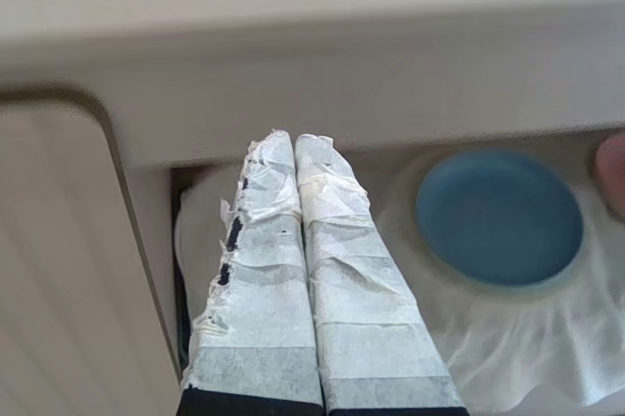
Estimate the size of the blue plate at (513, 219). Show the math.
Physical span ~ 19.7 cm
Edge pixels: (417, 219), (582, 219)
Span in pixels = 582 - 417 = 165 px
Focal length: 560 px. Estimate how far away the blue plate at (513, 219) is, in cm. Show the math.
Distance from the camera = focal length * physical span / span in pixels = 560 * 19.7 / 165 = 66.9 cm
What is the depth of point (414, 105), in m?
0.317
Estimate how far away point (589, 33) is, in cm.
28.0
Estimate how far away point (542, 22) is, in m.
0.268
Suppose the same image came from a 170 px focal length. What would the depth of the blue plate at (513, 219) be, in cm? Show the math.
Distance from the camera = focal length * physical span / span in pixels = 170 * 19.7 / 165 = 20.3 cm
